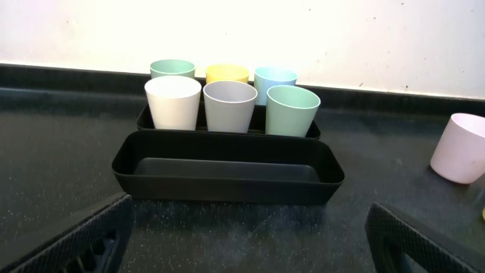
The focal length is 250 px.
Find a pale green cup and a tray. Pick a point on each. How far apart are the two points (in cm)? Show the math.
Pale green cup: pixel (292, 108), depth ≈ 31.5 cm
Tray: pixel (174, 165), depth ≈ 33.0 cm
Offset in the image plane ≈ 17.2 cm
Depth offset = 33.0 − 31.5 = 1.5 cm
Total distance = √(offset in the image plane² + depth offset²) = √(17.2² + 1.5²) = 17.3 cm
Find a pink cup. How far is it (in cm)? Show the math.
Position in the image: (458, 155)
Opposite edges: (457, 113), (457, 182)
Size in the image = 182 − 113 = 69 px
True size ≈ 10.1 cm
Depth = focal length × true size ÷ size in the image = 250 × 10.1 ÷ 69 = 36.6 cm
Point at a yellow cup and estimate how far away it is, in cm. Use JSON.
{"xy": [220, 69], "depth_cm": 42.9}
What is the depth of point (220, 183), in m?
0.266
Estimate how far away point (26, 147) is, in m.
0.336
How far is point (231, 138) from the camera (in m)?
0.326
